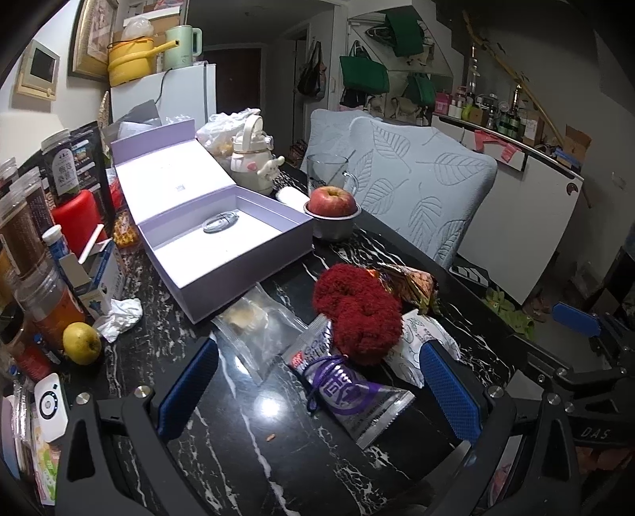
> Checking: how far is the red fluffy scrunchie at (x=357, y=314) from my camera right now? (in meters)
around 0.211 meters
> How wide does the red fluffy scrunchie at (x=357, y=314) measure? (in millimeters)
around 66 millimeters
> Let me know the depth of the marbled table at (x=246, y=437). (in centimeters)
around 17.4 centimeters
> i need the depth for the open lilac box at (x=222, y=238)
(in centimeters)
around 40.9 centimeters
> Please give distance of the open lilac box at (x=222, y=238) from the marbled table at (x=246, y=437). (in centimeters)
around 32.8 centimeters
